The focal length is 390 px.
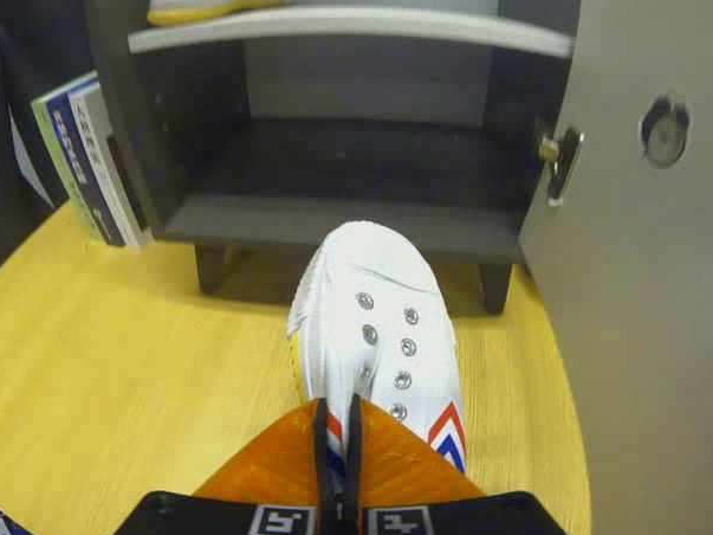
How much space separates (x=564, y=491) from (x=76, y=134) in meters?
0.655

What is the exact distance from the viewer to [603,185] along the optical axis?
190 mm

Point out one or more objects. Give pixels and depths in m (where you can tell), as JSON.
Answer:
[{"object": "latch", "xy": [562, 161], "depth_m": 0.230}, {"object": "white shoe", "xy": [374, 318]}, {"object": "dark shoe cabinet", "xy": [330, 217], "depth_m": 0.350}, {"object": "wooden floor", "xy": [111, 378], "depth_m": 0.340}, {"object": "round fitting", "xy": [663, 130]}]

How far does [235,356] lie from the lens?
37.3 cm

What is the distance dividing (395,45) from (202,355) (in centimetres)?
49.0

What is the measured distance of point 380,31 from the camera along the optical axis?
0.673 feet

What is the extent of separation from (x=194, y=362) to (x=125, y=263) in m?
0.226

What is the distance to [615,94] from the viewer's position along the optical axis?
16.1 cm

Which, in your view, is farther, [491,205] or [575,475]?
[491,205]

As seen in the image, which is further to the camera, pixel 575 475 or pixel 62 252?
pixel 62 252

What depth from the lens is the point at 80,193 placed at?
0.423 meters

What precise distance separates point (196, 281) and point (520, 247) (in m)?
0.373

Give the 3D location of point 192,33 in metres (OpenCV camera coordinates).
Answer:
(-0.118, -0.192, 0.213)

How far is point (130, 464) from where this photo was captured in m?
0.268

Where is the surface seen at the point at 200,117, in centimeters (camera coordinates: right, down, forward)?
(-17.4, -19.1, 37.9)

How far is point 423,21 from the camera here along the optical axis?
0.641 ft

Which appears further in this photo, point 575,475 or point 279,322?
point 279,322

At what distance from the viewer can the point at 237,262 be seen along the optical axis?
1.589 ft
